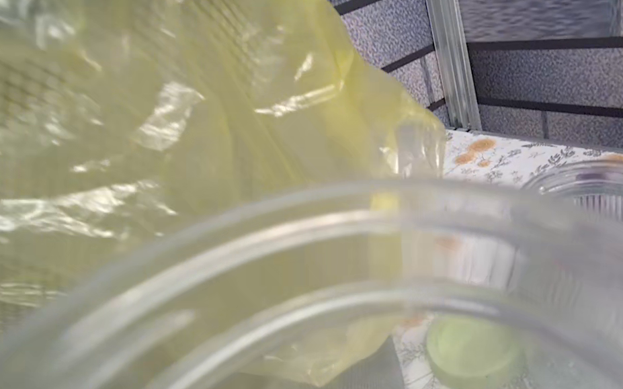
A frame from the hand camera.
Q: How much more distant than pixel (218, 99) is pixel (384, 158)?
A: Approx. 3.3 cm
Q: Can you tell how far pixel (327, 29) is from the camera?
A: Approx. 16.8 cm
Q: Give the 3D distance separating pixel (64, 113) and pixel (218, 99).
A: Approx. 3.7 cm
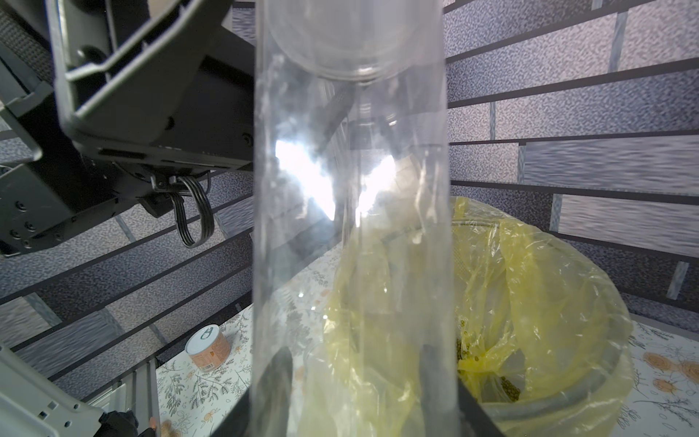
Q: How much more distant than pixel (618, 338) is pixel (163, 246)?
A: Approx. 45.3 cm
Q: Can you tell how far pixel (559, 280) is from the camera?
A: Approx. 24.5 cm
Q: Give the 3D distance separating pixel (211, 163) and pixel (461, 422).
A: Approx. 12.7 cm
